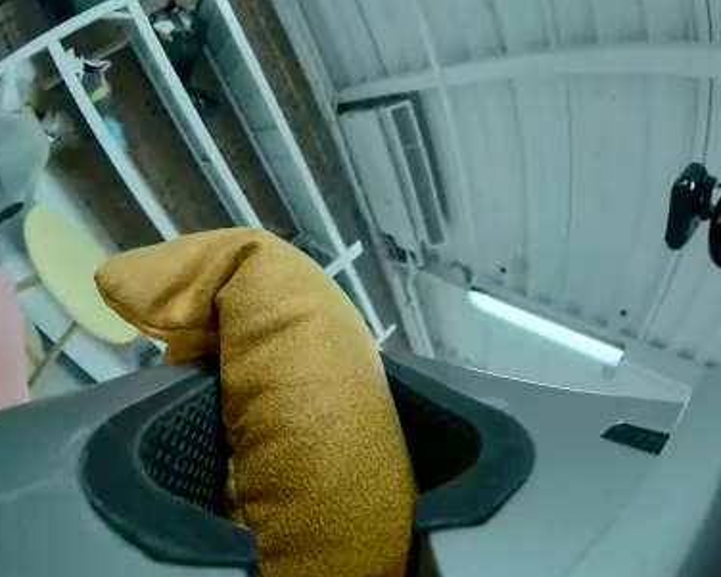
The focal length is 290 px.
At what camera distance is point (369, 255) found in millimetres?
3317

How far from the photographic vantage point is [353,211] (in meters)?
2.92

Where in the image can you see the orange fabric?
(305, 453)

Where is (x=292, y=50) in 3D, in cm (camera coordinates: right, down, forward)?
(-49.8, -194.7, 182.0)

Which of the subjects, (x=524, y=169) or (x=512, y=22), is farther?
(x=524, y=169)

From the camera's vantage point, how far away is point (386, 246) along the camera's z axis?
3.22 metres

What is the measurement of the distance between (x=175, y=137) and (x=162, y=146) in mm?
121

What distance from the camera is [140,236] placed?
1.71 meters

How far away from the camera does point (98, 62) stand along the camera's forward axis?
81.6 centimetres

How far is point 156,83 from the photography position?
127.5 centimetres

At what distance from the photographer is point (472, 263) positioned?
8.357 feet

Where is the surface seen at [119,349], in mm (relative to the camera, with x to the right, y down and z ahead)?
(-1693, 553, 1713)

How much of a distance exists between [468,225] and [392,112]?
1043mm

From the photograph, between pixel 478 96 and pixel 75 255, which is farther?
pixel 478 96

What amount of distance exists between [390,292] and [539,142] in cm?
254.7

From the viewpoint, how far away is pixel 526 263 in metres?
2.36

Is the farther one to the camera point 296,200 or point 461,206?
point 461,206

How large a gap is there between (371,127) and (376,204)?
2.701ft
